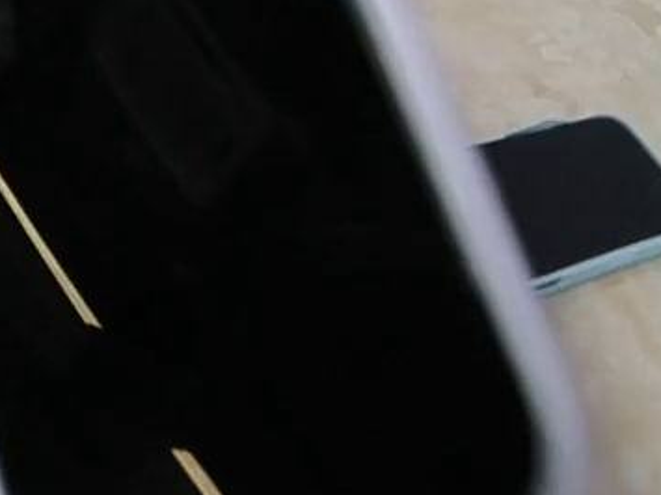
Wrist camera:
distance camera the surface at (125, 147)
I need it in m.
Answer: 0.113 m
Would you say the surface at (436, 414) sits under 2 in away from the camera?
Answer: no
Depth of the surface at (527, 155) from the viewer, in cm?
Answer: 40.7 cm
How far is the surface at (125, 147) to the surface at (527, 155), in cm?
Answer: 31.5 cm
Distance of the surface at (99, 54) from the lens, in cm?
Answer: 11.5 cm
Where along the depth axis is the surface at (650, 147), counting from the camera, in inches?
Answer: 17.5 in
